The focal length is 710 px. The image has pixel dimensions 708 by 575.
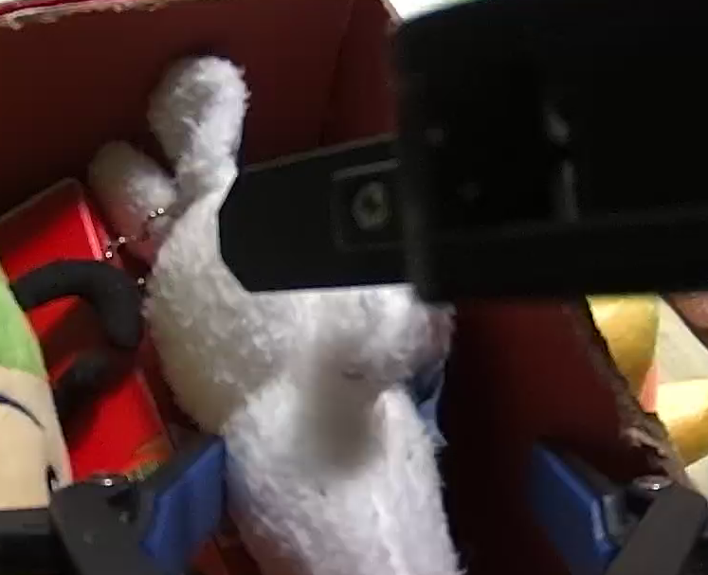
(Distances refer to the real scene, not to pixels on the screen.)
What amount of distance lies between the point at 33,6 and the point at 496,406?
15.8 cm

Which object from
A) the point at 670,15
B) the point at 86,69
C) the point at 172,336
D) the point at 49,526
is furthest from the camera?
the point at 86,69

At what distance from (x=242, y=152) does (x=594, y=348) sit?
0.14m

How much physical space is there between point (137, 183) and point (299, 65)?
5.9 centimetres

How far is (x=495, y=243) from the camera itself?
0.04 m

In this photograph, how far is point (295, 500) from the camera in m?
0.13

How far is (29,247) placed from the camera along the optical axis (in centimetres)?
19.3

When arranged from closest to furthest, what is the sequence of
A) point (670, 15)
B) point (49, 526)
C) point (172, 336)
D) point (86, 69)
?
1. point (670, 15)
2. point (49, 526)
3. point (172, 336)
4. point (86, 69)

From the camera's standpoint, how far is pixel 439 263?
41 mm

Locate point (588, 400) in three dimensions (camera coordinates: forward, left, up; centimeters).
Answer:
(13.6, -4.7, -2.3)

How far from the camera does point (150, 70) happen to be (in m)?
0.19

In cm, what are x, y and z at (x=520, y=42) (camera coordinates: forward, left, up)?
(3.5, -0.9, 1.3)

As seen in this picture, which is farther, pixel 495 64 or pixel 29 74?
pixel 29 74

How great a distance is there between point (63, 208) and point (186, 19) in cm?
6.6

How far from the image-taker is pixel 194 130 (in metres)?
0.18

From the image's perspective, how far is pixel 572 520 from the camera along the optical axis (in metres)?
0.12

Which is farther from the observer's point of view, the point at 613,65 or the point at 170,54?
the point at 170,54

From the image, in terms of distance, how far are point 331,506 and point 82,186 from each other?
0.423 ft

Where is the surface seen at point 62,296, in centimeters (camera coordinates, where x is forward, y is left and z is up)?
(16.6, 7.3, -0.2)

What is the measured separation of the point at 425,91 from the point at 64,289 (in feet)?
0.49

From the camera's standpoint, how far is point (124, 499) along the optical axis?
10.3 cm

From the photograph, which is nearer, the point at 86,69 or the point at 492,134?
the point at 492,134

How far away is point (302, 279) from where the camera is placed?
9.0 centimetres
